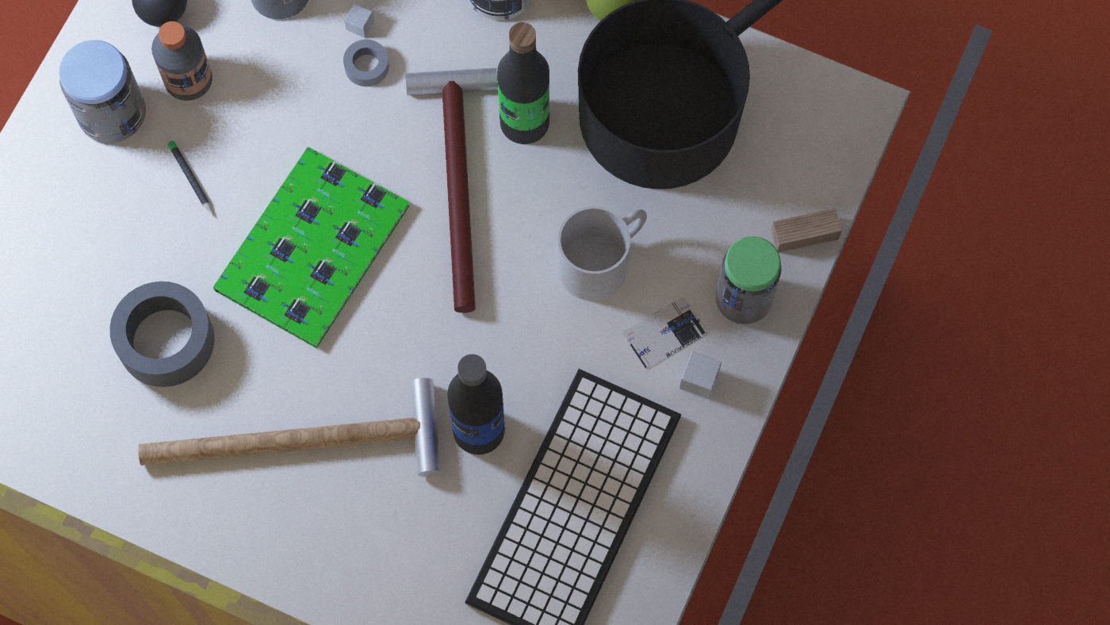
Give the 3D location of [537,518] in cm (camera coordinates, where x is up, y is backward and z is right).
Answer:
(-23.1, -236.9, -1.9)

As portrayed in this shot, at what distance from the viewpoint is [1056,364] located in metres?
3.09

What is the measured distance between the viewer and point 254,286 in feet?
8.08

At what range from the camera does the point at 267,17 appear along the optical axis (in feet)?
8.52

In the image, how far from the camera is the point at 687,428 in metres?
2.42

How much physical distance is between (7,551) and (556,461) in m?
0.61

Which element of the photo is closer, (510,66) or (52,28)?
(510,66)

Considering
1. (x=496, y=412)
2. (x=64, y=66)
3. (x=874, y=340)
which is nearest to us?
(x=496, y=412)

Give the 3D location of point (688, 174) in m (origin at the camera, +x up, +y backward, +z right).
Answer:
(0.163, -2.488, 0.158)

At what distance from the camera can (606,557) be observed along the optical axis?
2357mm

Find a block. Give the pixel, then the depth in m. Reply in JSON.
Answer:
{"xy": [700, 375], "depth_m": 2.405}

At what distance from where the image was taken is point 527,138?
2.52m

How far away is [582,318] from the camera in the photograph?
2.47 meters

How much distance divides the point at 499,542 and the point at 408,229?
39.8cm

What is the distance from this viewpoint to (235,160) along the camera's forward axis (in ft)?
8.31

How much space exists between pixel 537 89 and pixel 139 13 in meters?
0.51

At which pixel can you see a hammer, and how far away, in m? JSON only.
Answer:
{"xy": [456, 166], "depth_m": 2.502}

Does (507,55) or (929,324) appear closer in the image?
(507,55)

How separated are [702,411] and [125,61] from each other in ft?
2.58
